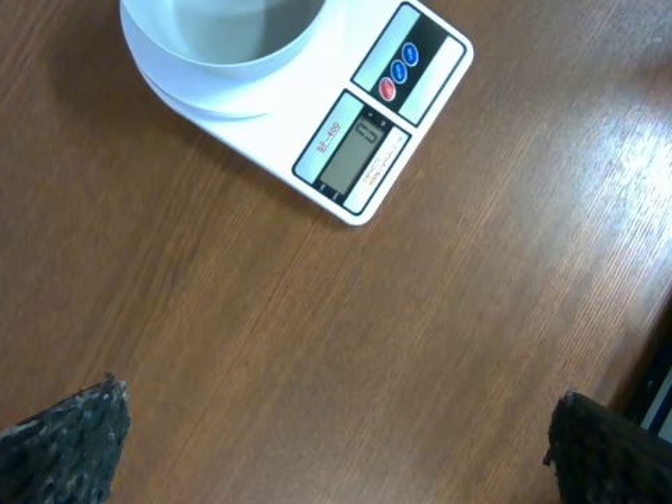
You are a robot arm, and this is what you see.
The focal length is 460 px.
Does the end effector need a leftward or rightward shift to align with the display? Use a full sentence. In this image, the display sits on the gripper's right.
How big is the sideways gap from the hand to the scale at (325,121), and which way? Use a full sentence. The left/right gap between the gripper fingers and the scale measures 1.4 cm to the left.
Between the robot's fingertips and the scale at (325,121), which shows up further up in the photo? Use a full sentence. The scale at (325,121) is further up in the photo.
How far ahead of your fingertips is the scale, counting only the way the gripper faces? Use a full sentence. The scale lies ahead of the gripper tips, along the gripper axis, by 24.1 cm.
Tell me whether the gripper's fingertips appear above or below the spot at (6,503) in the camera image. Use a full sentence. In the camera image, the gripper's fingertips are above the spot at (6,503).
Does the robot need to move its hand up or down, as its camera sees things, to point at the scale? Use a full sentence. In the gripper's camera frame, the direction toward the scale is up.
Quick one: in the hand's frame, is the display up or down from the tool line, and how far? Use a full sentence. In the gripper frame, the vertical correction needed to align with the display is 0.8 cm up.
